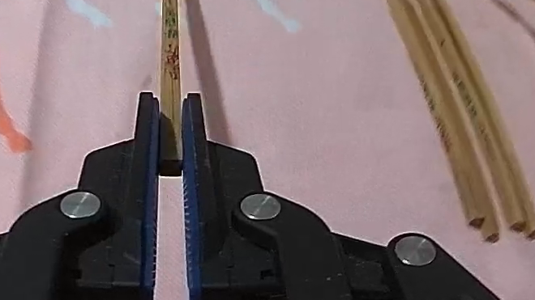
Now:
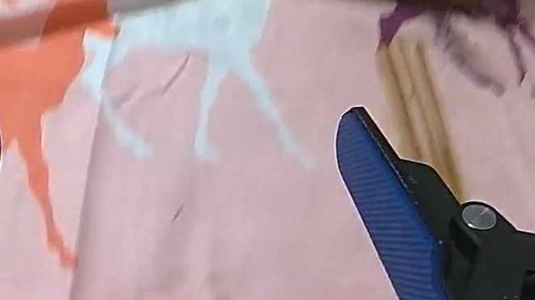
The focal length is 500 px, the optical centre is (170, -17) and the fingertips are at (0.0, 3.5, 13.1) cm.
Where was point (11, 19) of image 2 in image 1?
out of view
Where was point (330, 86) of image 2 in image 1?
out of view
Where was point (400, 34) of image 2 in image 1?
out of view
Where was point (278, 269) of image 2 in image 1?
[268, 125]
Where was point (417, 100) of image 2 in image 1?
out of view
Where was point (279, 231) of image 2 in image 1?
[267, 93]
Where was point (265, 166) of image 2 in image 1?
[241, 27]
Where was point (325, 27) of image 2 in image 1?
out of view
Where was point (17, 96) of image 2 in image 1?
out of view
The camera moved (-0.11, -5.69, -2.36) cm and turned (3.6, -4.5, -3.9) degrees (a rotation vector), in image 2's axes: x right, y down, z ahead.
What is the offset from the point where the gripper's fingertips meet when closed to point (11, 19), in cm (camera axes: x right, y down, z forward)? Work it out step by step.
Match in image 1: out of view, so can't triangulate
Depth: about 29.8 cm
Right of the camera: about -9.8 cm
Down from the camera: about 2.2 cm
Offset = (right, down, depth) - fingertips = (-9.8, 2.2, 29.8) - (0.0, 3.5, 13.1) = (-9.8, -1.3, 16.7) cm
Between the fingers? no
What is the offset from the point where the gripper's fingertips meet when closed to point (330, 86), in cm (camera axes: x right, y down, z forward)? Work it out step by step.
Match in image 1: out of view, so can't triangulate
Depth: about 28.5 cm
Right of the camera: about 9.6 cm
Down from the camera: about 6.2 cm
Offset = (right, down, depth) - fingertips = (9.6, 6.2, 28.5) - (0.0, 3.5, 13.1) = (9.6, 2.7, 15.4) cm
Between the fingers? no
